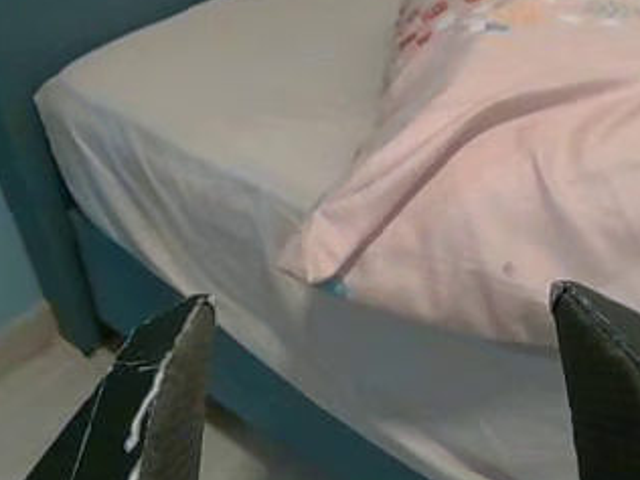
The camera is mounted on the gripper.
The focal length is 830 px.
[request] For this image, is the surface at (329, 92) less than 2 m away from the camera? Yes or no?
[reply] yes
[request] Would you say the surface at (77, 39) lies more than 2 m from where the camera is? Yes or no?
[reply] no
[request] The surface at (77, 39) and the surface at (329, 92): distance? Measure in metres.
[reply] 0.34
[request] How far is the surface at (71, 440) from me, looking through this camera? Measure in metres.
[reply] 0.08
[request] What's the camera's distance to the surface at (27, 244)? Measure in metres.
[reply] 1.14
